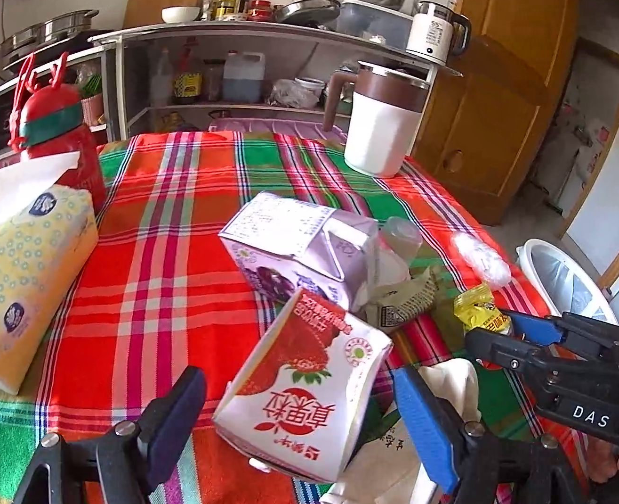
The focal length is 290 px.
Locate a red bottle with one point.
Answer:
(62, 136)

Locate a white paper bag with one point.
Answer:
(392,476)

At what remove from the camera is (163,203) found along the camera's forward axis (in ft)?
0.749

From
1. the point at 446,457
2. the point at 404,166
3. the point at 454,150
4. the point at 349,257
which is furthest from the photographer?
the point at 454,150

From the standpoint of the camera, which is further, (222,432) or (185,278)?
(185,278)

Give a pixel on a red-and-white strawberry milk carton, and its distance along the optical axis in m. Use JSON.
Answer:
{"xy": [302, 381], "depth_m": 0.101}

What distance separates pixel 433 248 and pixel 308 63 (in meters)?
1.208

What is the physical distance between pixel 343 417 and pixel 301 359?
0.028m

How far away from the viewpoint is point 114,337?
130mm

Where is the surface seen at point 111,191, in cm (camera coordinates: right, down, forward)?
(-19.4, -6.7, 23.5)

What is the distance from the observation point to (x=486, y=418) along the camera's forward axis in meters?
0.131

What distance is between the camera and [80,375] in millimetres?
107

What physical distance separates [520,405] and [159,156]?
1.344 ft

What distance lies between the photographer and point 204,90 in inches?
38.50

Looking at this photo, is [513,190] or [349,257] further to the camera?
[513,190]

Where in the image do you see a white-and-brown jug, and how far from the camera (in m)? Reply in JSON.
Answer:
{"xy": [382, 118], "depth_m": 0.294}

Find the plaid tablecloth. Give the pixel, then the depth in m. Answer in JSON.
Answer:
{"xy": [171, 260], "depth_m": 0.181}

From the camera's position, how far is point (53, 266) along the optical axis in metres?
0.120

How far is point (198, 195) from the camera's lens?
24.6 cm

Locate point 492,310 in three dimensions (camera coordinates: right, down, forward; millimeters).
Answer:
(118, 34, 158)

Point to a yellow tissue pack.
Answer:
(15, 277)

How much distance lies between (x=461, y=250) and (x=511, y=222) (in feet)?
6.395

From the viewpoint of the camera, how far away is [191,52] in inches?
32.74
